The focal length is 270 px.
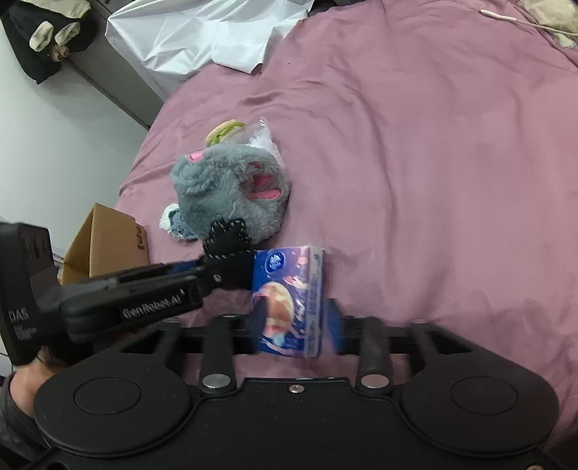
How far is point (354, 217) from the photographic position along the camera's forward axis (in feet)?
0.639

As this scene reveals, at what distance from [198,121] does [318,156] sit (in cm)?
29.6

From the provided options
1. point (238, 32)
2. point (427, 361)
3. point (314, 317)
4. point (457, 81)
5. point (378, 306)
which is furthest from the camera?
point (238, 32)

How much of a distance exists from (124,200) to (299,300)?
1.642 ft

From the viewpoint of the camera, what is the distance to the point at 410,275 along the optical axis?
0.158 m

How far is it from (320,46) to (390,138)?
0.235 metres

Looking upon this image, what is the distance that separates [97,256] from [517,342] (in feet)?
1.293

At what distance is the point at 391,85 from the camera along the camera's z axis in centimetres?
23.0

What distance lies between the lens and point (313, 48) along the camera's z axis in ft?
1.112

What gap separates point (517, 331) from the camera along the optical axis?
11.3 centimetres

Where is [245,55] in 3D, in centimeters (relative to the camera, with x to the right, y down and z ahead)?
(-9.8, -35.1, 42.5)

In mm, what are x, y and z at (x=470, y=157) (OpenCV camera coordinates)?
(133, -62, 168)

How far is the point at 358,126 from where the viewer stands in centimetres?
22.4

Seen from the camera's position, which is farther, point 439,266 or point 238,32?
point 238,32

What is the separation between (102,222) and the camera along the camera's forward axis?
295mm

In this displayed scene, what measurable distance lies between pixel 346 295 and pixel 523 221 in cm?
13.6

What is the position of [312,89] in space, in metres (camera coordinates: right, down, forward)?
(0.020, -0.181, 0.293)

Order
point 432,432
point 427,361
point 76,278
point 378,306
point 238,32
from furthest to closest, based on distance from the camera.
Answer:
point 238,32 → point 76,278 → point 378,306 → point 427,361 → point 432,432

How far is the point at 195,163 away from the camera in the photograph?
177mm

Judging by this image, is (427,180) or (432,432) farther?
(427,180)

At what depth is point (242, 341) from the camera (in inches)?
3.47

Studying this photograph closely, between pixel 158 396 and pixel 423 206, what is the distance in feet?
0.594

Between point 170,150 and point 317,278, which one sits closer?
point 317,278
